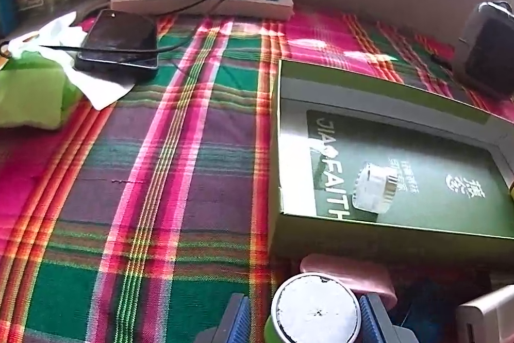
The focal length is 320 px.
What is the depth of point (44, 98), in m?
0.153
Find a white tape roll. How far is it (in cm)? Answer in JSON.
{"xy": [373, 186], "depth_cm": 16.9}
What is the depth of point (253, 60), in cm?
27.3
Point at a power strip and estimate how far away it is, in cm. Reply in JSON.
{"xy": [205, 1], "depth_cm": 33.2}
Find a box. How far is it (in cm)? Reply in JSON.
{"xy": [407, 246], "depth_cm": 15.2}
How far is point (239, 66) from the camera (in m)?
0.264
